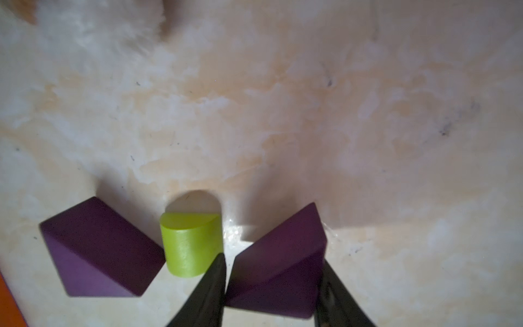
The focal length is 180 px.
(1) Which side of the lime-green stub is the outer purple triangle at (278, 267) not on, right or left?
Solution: left
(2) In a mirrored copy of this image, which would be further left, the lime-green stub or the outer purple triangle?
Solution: the outer purple triangle
